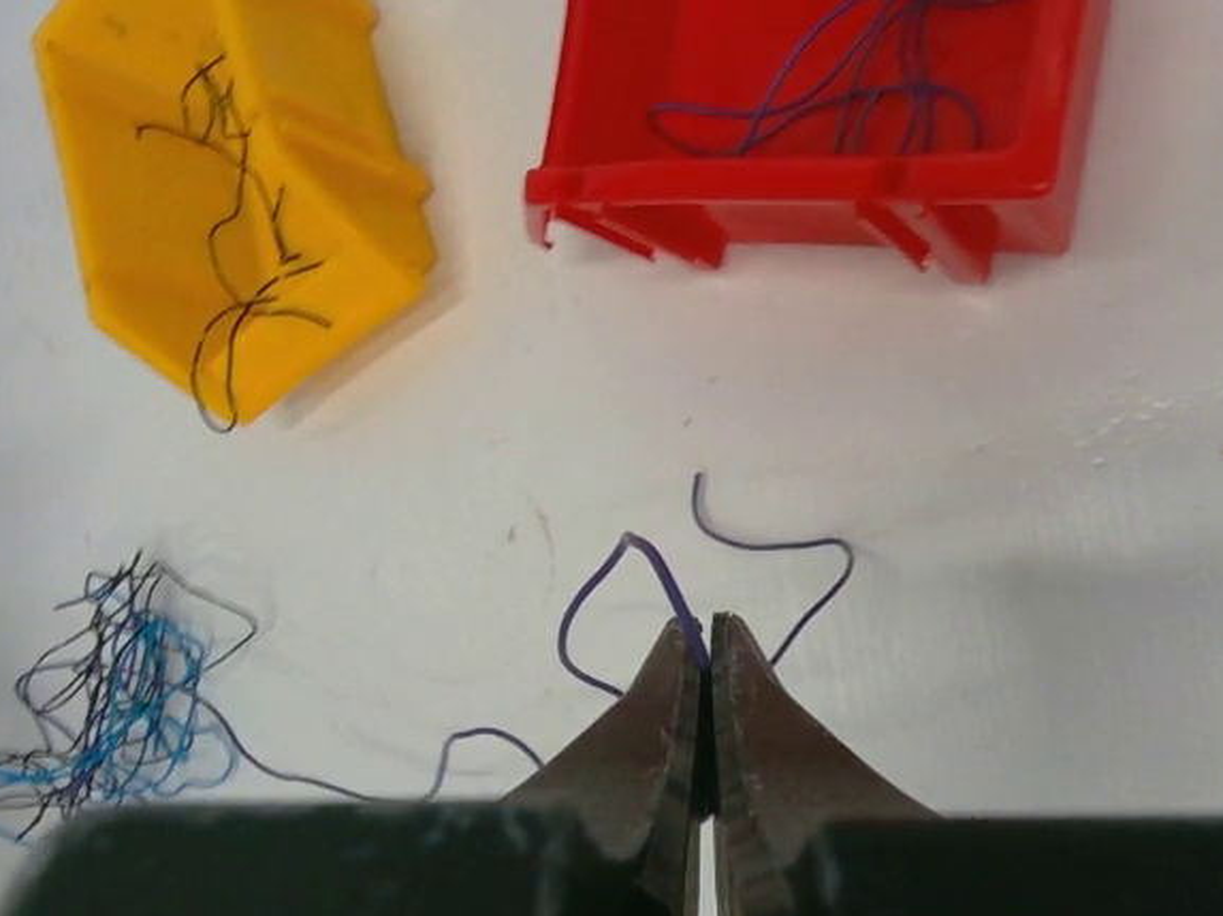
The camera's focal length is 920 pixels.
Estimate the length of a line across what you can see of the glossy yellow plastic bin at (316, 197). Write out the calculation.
Real size ≈ 13.8 cm
Opposite edges: (74, 229), (409, 160)
Size in the image = sqrt((409 - 74)^2 + (229 - 160)^2) = 342 px
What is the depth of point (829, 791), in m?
0.078
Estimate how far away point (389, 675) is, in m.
0.385
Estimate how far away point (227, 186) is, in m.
0.431
